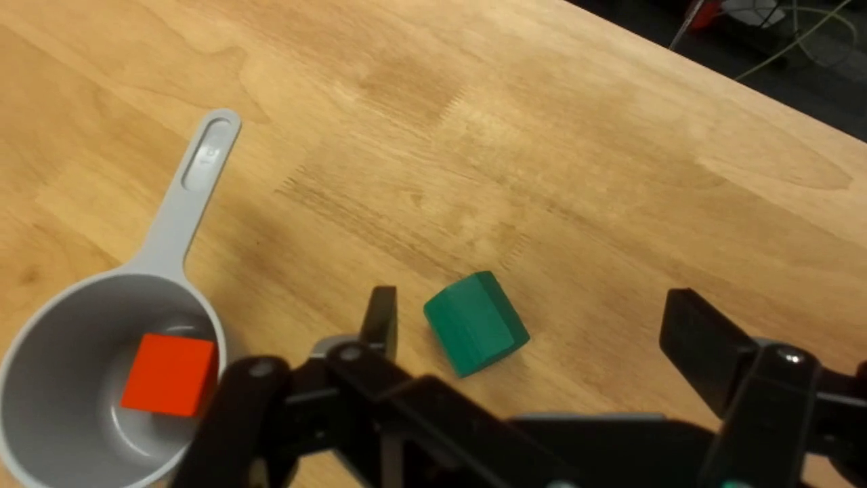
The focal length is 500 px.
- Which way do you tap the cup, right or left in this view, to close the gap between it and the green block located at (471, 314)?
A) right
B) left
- A) right
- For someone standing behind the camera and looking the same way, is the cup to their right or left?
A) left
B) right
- A) left
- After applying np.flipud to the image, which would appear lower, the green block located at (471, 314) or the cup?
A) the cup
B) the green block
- B) the green block
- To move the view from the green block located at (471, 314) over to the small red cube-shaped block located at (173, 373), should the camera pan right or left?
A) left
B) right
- A) left
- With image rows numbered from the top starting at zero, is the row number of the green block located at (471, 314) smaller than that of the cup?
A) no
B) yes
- B) yes
